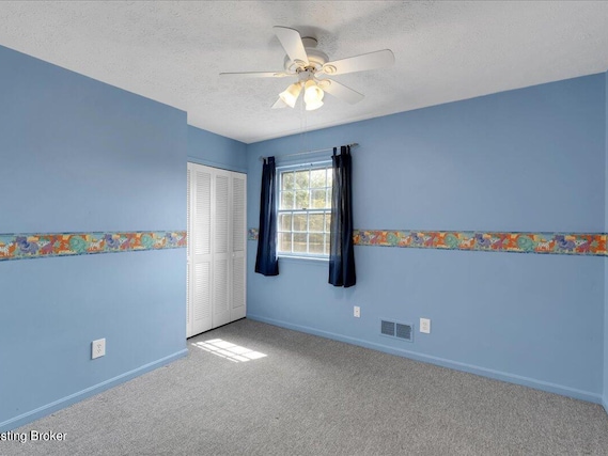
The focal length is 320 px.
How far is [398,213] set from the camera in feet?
10.6

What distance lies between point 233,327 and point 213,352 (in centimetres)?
78

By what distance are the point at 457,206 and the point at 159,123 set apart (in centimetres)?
280

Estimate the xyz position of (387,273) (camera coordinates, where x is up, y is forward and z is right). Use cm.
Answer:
(-47, 327, 84)

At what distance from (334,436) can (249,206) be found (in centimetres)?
295

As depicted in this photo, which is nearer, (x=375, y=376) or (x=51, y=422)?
(x=51, y=422)

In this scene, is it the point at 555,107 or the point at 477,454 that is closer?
the point at 477,454

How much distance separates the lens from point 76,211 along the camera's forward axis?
2.27m

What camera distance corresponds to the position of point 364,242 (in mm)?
3397

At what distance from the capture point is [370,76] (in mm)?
2397

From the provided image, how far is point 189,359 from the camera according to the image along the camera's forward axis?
9.84ft

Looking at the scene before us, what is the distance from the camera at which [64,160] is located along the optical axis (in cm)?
219

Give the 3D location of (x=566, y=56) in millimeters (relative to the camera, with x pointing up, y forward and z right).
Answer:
(1123, 2159, 1710)

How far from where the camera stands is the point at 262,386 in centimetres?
255

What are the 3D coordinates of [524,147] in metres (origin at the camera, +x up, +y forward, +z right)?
(0.65, 2.65, 1.77)

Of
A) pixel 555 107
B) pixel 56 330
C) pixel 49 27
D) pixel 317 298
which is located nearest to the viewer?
pixel 49 27

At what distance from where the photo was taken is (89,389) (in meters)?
2.30

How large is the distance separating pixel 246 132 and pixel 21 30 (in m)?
2.23

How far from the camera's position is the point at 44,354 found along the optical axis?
6.81 ft

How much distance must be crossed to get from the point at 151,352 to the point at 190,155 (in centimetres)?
205

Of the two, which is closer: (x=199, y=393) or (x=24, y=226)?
(x=24, y=226)

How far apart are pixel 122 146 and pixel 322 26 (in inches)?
72.0

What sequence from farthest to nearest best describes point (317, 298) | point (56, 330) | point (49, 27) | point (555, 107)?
point (317, 298) > point (555, 107) > point (56, 330) > point (49, 27)
